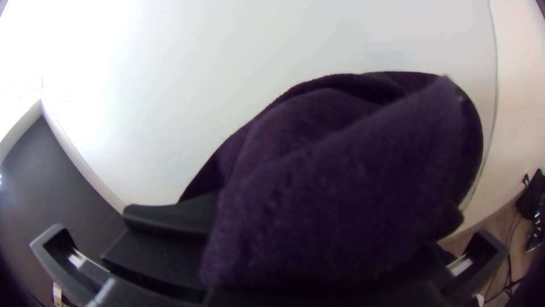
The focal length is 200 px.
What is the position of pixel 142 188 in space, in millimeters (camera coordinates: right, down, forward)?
(-586, 261, 707)

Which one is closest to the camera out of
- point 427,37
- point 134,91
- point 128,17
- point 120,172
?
point 427,37

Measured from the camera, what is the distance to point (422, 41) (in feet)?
0.751

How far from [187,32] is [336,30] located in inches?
9.95

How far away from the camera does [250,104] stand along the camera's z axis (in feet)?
1.185

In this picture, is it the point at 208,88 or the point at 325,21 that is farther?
the point at 208,88

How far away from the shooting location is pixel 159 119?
1.426ft

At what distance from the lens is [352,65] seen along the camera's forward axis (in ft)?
0.930

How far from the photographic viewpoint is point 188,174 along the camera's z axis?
54.3 cm

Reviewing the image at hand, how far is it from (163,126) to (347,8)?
18.84 inches

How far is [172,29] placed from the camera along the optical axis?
29.2cm

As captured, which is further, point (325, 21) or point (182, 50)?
point (182, 50)

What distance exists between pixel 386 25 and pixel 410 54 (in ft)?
0.215

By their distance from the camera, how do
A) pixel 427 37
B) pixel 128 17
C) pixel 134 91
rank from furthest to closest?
pixel 134 91, pixel 128 17, pixel 427 37

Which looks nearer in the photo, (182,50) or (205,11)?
(205,11)

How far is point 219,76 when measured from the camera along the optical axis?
33.7 cm

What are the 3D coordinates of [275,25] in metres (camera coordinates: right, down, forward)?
(0.003, -0.161, 0.268)

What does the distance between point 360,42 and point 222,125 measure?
0.311m

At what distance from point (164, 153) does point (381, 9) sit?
62.2cm

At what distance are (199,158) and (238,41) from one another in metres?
0.322

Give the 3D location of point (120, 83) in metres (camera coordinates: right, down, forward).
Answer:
(-0.416, -0.128, 0.398)

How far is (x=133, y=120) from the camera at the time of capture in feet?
1.534

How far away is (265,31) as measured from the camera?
0.908 ft
